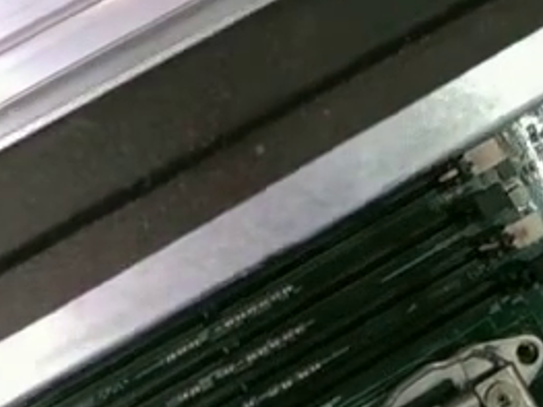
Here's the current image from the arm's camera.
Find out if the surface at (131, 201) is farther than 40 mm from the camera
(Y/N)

Y

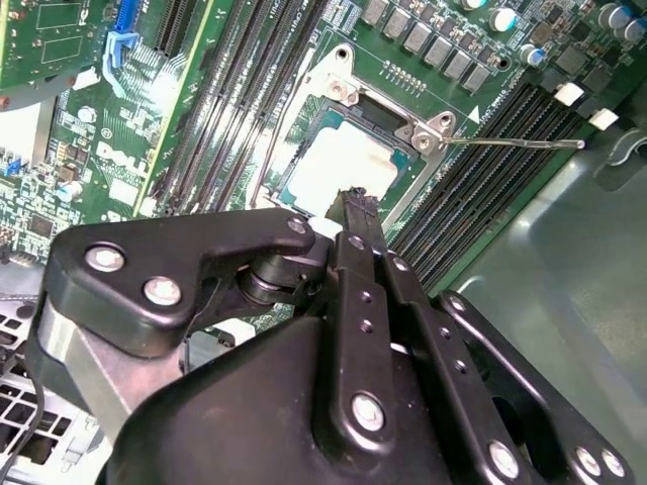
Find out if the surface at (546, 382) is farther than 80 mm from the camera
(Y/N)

Y

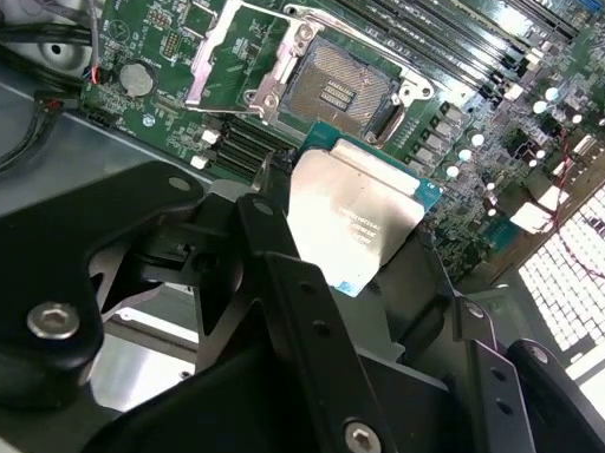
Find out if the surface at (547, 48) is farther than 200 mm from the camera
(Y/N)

Y

